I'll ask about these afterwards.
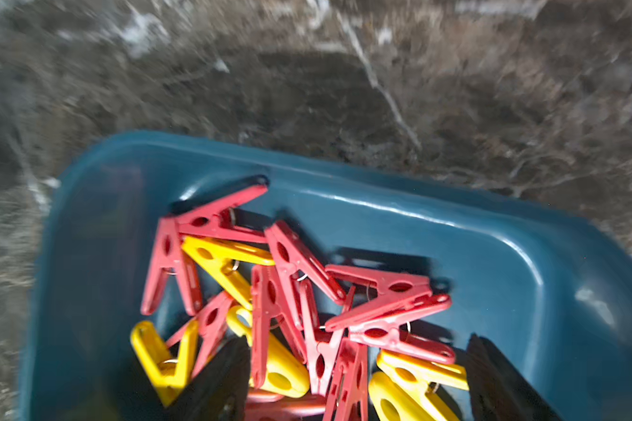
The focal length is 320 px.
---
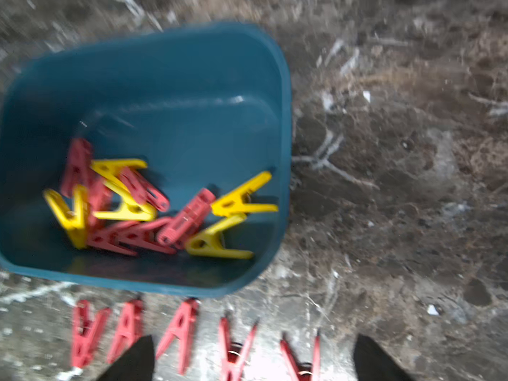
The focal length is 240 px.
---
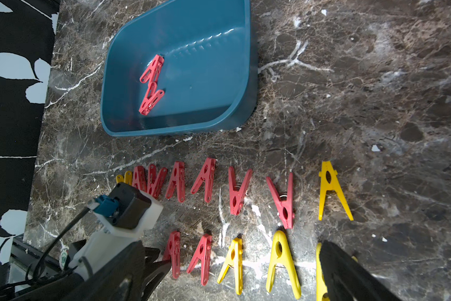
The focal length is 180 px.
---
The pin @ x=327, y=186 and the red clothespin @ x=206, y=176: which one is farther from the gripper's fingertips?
The red clothespin.
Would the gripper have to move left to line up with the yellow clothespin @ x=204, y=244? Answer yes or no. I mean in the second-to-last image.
Yes.
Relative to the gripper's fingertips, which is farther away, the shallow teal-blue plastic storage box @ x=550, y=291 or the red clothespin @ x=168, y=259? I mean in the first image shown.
The red clothespin.
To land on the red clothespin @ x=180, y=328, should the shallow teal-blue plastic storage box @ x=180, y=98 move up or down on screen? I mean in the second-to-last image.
Down.
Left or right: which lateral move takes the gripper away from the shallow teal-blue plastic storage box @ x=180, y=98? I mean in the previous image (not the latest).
Right.
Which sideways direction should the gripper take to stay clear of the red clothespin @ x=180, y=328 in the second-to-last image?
Right.
